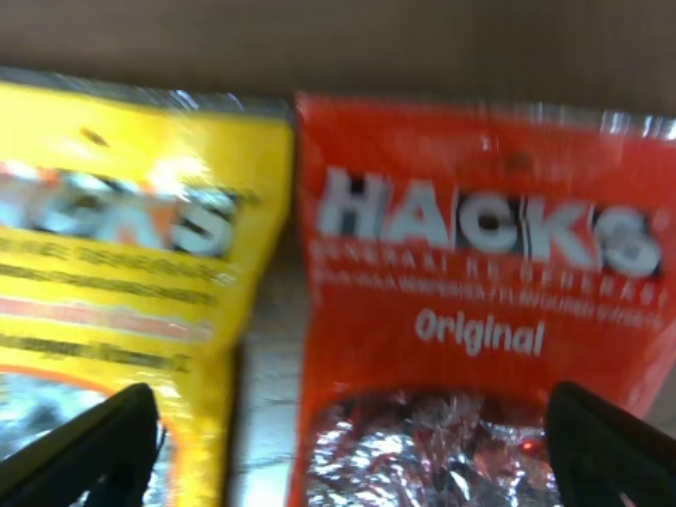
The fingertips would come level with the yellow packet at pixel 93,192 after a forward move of 0.042 m.
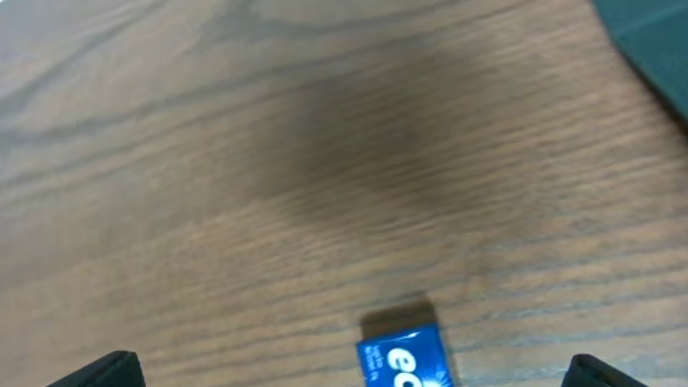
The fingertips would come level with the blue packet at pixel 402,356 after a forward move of 0.081 m.
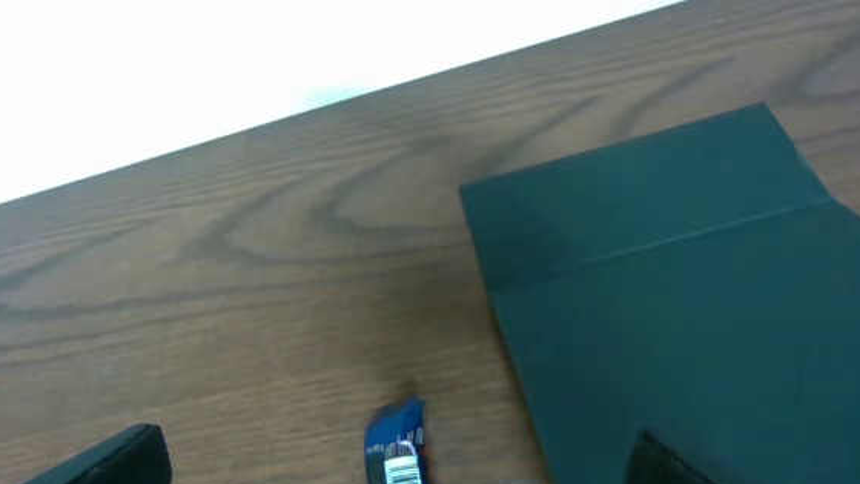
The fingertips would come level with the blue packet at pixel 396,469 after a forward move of 0.107 m.
